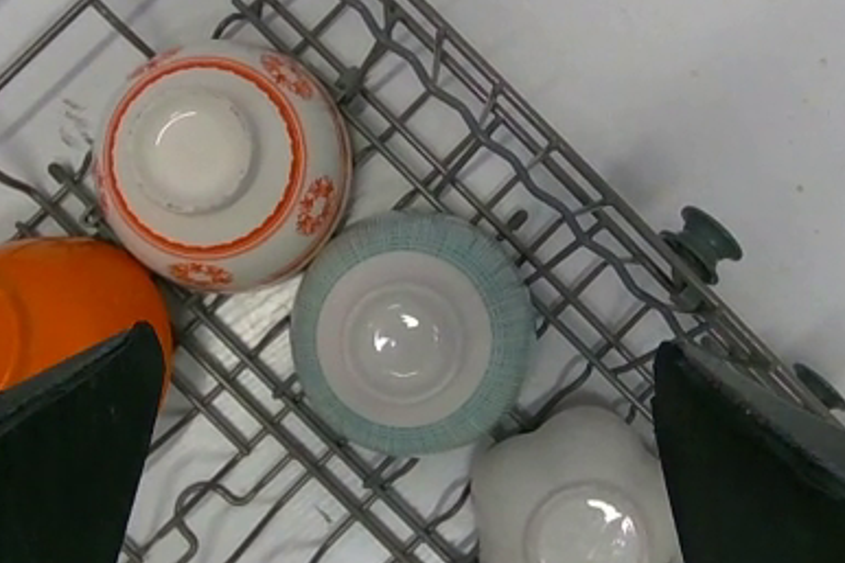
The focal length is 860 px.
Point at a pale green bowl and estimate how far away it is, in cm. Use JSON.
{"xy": [410, 331], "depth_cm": 33.7}
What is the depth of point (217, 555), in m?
0.399
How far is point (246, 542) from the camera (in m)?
0.397
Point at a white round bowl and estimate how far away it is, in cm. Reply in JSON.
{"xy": [574, 513], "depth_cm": 35.7}
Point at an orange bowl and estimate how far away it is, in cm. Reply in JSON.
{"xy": [16, 338], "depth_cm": 31.9}
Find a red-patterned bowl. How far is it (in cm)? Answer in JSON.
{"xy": [220, 163], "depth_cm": 33.1}
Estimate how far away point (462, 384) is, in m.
0.346
